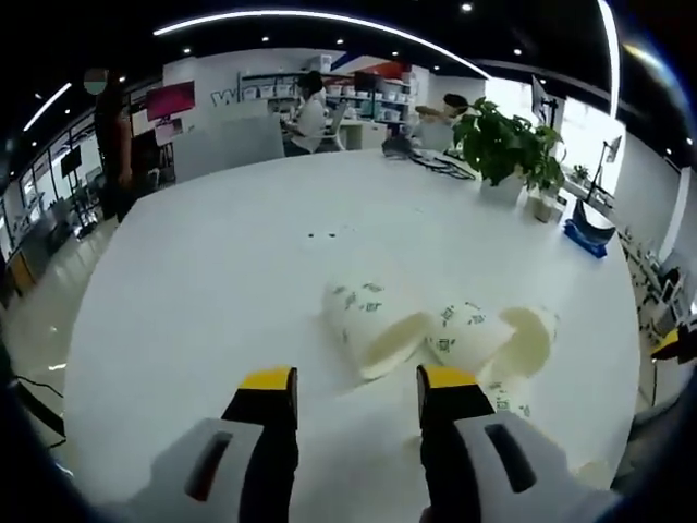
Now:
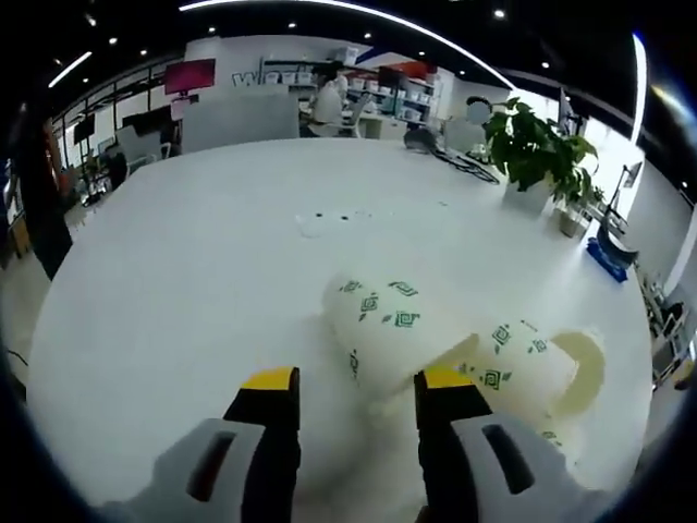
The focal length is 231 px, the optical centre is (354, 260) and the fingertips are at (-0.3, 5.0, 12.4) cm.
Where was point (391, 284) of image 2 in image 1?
[365, 285]
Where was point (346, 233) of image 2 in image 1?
[335, 247]
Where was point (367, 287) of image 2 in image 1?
[349, 289]
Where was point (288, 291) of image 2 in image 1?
[291, 298]
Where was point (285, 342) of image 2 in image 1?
[290, 341]
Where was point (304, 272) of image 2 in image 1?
[303, 282]
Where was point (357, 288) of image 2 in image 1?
[342, 291]
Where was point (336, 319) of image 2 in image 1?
[332, 316]
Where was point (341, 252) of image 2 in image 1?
[331, 263]
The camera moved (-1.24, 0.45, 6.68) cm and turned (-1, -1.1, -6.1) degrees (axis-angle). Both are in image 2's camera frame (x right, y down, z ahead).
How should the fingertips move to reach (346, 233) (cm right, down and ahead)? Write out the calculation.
Match in image 1: (335, 247)
Lens distortion: small
With the camera's turn undone = (335, 247) rotated by (1, 1.1, 6.1) degrees = (341, 241)
Shift in y = 241 − 233 = 8 px, too small to triangulate
Depth ≈ 28.0 cm
Right of the camera = (x − centre x) × depth / focal length = (346 − 354) × 28.0 / 231 = -1.0 cm
Down from the camera = (y − centre y) × depth / focal length = (233 − 260) × 28.0 / 231 = -3.3 cm
Offset = (right, down, depth) − fingertips = (-1.0, -3.3, 28.0) − (-0.3, 5.0, 12.4) = (-0.7, -8.3, 15.6) cm
Would the fingertips close on that exact spot? no
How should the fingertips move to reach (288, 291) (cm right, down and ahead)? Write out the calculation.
Match in image 1: (291, 298)
Lens distortion: small
With the camera's turn undone = (291, 298) rotated by (1, 1.1, 6.1) degrees = (292, 287)
Shift in x = 292 − 288 = 4 px, too small to triangulate
Depth ≈ 19.7 cm
Right of the camera ≈ -5.9 cm
Down from the camera ≈ 2.7 cm
Offset = (right, down, depth) − fingertips = (-5.9, 2.7, 19.7) − (-0.3, 5.0, 12.4) = (-5.6, -2.3, 7.3) cm
Would the fingertips close on that exact spot? no
